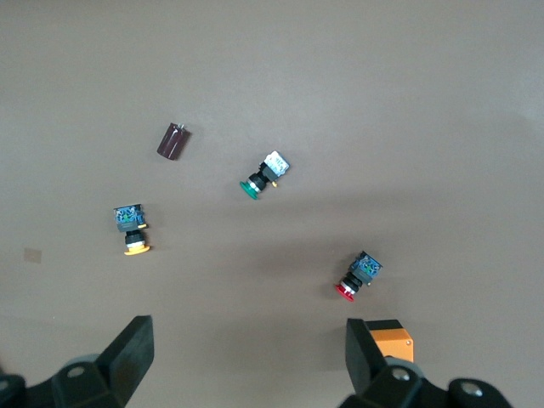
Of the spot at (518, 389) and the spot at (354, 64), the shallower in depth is the spot at (354, 64).
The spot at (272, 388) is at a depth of 23.0 in.
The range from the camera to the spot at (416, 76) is 19.6 in.
